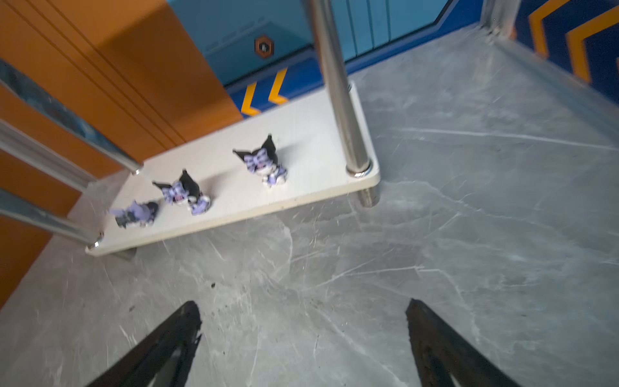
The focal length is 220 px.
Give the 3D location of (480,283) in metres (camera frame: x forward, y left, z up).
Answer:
(0.204, -0.168, -0.085)

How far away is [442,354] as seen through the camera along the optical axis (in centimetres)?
7.2

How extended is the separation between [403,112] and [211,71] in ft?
1.414

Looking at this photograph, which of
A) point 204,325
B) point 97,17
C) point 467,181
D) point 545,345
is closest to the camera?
point 545,345

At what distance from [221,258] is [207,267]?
0.087 ft

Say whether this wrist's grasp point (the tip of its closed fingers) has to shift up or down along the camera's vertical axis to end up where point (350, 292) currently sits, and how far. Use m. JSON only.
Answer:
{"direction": "down", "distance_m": 0.059}

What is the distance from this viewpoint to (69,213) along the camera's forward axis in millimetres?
655

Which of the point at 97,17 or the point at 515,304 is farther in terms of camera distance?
the point at 97,17

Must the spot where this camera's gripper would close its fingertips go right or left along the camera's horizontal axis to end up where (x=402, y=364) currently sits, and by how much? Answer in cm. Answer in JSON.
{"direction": "right", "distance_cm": 9.1}

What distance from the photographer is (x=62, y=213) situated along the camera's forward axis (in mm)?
676

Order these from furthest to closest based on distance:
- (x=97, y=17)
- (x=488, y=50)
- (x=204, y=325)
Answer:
(x=97, y=17), (x=488, y=50), (x=204, y=325)

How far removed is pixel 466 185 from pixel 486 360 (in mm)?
247

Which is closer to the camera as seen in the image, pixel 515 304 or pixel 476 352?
pixel 476 352

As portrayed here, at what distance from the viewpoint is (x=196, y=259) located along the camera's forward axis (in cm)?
35.5

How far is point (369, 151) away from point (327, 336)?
7.66 inches

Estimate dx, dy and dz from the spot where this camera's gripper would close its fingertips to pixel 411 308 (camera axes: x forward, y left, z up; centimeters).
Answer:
(-0.1, -4.8, 0.2)

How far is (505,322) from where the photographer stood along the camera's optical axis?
185 mm

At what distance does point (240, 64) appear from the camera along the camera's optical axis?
0.504m

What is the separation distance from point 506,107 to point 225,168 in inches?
16.19

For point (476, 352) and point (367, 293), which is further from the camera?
point (367, 293)

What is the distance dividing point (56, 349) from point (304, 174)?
50.2 cm

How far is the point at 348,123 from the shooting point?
0.196 m

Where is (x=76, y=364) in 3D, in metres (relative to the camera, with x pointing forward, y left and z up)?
(0.332, 0.345, -0.254)

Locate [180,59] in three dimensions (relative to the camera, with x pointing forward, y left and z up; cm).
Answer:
(48.9, 27.5, 27.0)

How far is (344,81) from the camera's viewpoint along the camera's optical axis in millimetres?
168

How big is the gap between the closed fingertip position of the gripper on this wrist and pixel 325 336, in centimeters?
16.8

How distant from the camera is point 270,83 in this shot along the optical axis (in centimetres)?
53.8
